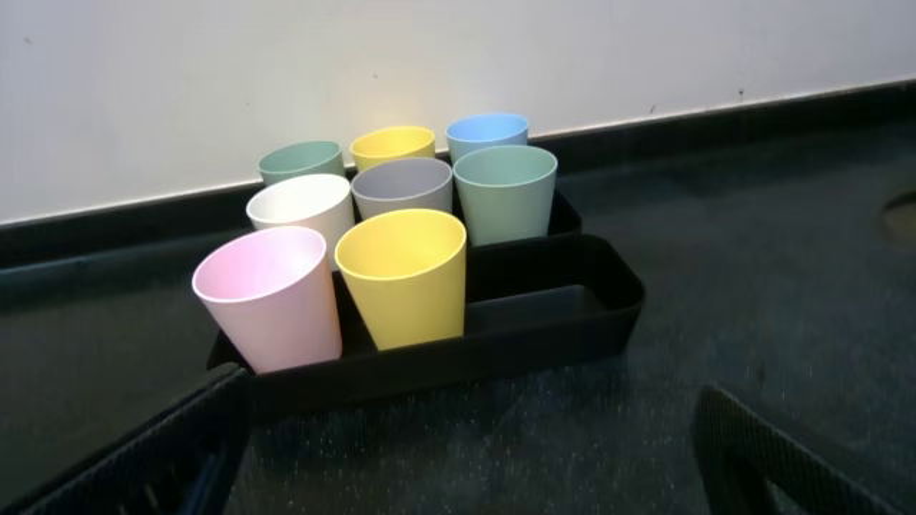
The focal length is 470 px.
### Drag the pink cup located at <294, 338> horizontally toward the nearest side edge of the frame. Which of its sides is at the front, right or left?
Left.

### If I crop a thin strip at a time from the right side, which of the teal cup located at <504, 173> or the pink cup located at <294, 338> stays in the picture longer?
The pink cup.

